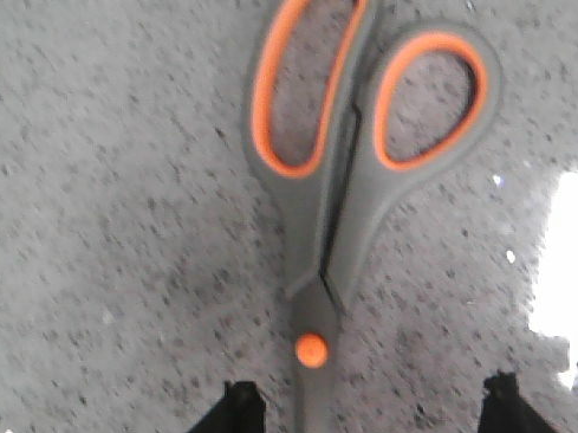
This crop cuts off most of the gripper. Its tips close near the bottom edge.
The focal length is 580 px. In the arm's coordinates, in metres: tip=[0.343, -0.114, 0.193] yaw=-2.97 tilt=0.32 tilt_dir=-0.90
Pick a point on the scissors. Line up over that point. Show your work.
Scissors: at (333, 198)
Going straight down, the gripper lands at: (402, 341)
Offset right in the picture: about -0.025 m
Offset up in the picture: about 0.046 m
Picture right, in the arm's axes = (cos(yaw), sin(yaw)) = (cos(-2.97), sin(-2.97)) = (-0.985, -0.171)
Picture up, in the arm's axes = (-sin(yaw), cos(yaw)) = (0.171, -0.985)
Move = offset right * picture right + offset up * picture up = -0.025 * (-0.985, -0.171) + 0.046 * (0.171, -0.985) = (0.032, -0.041) m
Target = tip + move = (0.343, -0.114) + (0.032, -0.041) = (0.375, -0.155) m
Distance to move = sqrt(0.032^2 + (-0.041)^2) = 0.052 m
Lined up before moving (within 0.02 m)? 0.052 >= 0.02, so no
